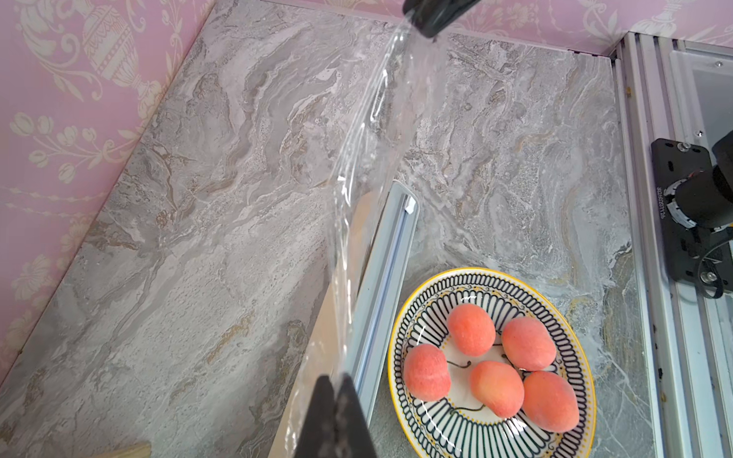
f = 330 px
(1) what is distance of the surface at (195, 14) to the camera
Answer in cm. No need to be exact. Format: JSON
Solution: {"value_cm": 53}
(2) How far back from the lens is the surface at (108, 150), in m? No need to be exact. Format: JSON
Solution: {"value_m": 0.43}
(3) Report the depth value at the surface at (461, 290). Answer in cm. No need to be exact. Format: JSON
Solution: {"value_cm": 41}
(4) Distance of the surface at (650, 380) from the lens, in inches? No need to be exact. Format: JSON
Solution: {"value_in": 16}
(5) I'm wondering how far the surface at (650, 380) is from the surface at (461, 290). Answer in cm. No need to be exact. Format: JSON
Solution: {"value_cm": 22}
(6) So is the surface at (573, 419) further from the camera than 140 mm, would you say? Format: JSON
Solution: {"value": true}
